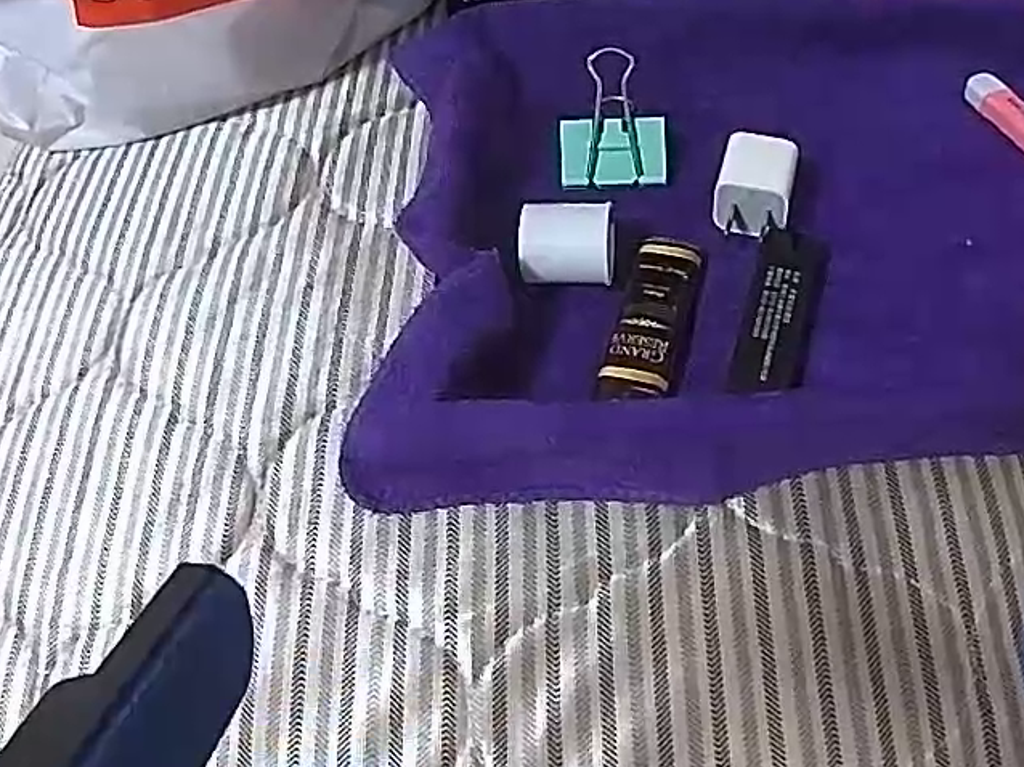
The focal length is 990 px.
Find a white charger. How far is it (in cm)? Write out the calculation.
Position in the image: (758, 182)
Edges: (746, 234), (764, 135)
Apparent span = sqrt((764 - 746)**2 + (234 - 135)**2) = 101 px
Real span ~ 3.8 cm
Distance = focal length * real span / apparent span = 990 * 3.8 / 101 = 37.2 cm
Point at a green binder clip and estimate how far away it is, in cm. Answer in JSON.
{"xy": [613, 150], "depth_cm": 38.2}
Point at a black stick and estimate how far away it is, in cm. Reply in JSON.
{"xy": [779, 310], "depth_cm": 33.5}
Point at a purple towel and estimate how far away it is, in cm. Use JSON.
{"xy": [915, 422], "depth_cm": 29.2}
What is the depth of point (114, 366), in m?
0.348
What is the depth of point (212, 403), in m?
0.336
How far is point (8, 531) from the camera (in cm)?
30.0
